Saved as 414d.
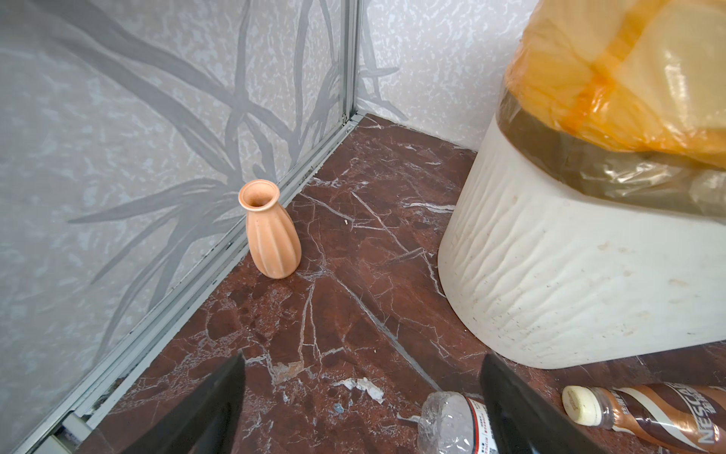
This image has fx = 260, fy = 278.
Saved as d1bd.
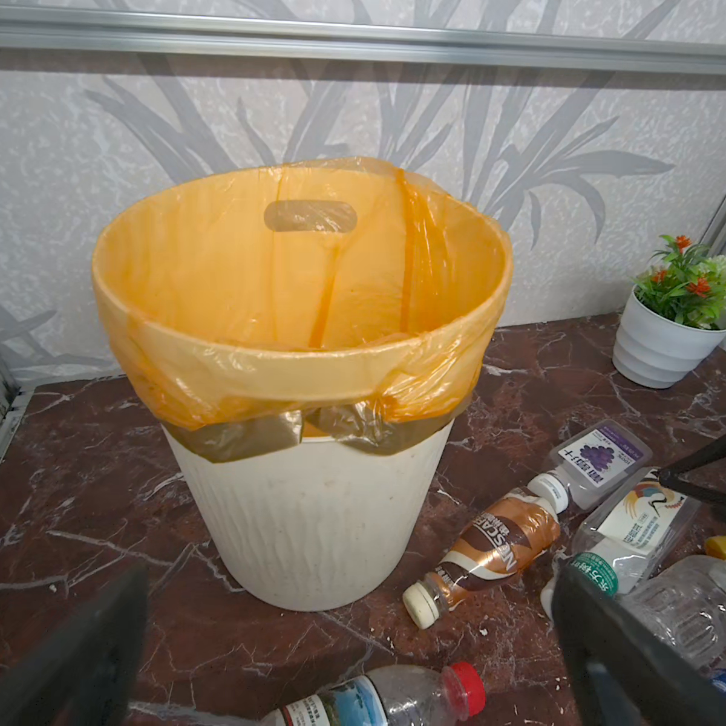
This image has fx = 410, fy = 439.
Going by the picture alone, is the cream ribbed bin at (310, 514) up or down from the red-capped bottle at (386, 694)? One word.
up
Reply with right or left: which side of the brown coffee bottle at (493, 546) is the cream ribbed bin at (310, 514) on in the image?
left
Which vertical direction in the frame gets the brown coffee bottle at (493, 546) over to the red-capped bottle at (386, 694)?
down
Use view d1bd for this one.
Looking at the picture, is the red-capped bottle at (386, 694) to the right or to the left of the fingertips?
right
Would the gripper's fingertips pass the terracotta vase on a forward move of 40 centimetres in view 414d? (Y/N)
Y
